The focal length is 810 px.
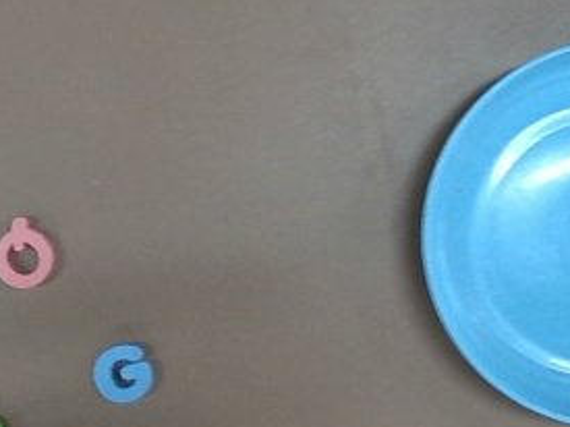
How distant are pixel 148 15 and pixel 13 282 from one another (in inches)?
6.44

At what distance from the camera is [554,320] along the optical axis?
1.413ft

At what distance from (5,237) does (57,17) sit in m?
0.124

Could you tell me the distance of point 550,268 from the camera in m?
0.432

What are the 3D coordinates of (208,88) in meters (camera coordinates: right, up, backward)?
(-0.042, 0.068, -0.436)

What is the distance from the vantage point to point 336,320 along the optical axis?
0.437 meters

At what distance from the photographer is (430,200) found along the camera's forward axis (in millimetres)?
413

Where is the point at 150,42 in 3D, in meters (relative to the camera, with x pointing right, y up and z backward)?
(-0.074, 0.093, -0.436)

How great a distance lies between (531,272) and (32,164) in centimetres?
27.5

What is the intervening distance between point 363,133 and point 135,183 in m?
0.127

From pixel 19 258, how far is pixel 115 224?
5.6 cm

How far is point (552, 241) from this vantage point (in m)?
0.432

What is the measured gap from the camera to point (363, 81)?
437 millimetres

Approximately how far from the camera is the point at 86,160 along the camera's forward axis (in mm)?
435

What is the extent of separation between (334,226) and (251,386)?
0.322 feet

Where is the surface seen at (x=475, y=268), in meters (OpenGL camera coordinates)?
(0.099, -0.029, -0.427)

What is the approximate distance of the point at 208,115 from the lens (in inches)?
17.17

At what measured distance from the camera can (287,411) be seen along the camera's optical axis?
17.21 inches
